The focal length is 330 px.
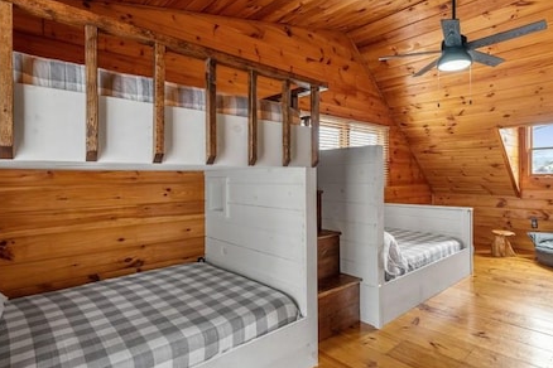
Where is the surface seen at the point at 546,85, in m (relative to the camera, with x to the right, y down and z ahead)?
(2.69, -0.99, 3.12)

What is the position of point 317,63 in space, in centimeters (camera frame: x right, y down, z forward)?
(43, -125, 339)

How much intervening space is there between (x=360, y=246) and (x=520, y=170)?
344 cm

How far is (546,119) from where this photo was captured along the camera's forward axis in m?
3.45

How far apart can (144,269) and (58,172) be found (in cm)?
85

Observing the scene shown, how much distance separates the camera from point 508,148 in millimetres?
4132

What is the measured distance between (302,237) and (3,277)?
1.71 m

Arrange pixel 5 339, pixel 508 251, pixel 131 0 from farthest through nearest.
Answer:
1. pixel 508 251
2. pixel 131 0
3. pixel 5 339

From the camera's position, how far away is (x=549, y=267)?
352cm

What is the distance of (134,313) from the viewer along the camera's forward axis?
166cm

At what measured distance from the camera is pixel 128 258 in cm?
239

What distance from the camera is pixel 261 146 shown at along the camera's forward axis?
163 centimetres

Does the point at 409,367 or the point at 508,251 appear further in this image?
the point at 508,251

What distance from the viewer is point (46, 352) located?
1322 mm

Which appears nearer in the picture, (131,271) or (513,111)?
(131,271)

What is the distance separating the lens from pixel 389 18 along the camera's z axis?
119 inches

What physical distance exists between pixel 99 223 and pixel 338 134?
100 inches

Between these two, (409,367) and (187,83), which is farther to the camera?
(187,83)

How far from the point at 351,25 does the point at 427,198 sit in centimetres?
311

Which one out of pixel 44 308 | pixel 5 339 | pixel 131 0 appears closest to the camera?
pixel 5 339

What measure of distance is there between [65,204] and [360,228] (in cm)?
194

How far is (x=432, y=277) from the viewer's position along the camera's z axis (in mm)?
2832

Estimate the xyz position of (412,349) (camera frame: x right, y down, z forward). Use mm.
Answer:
(830, 1005, 2010)
